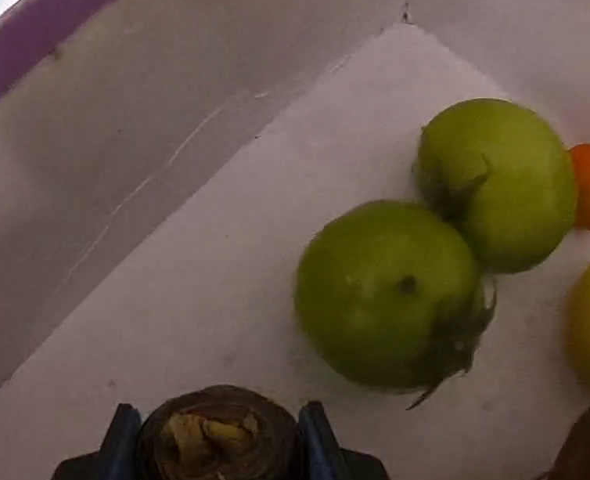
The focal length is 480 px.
Query: How far does the surface at <573, 252> lie from the point of view of this shot, in cm?
Result: around 20.3 cm
Query: Who is nearer to the camera, the surface at <411, 136> or the surface at <234, 93>?
Result: the surface at <234, 93>
Query: Depth estimate for the surface at <457, 46>, please. Give it in cm.
Result: around 22.8 cm
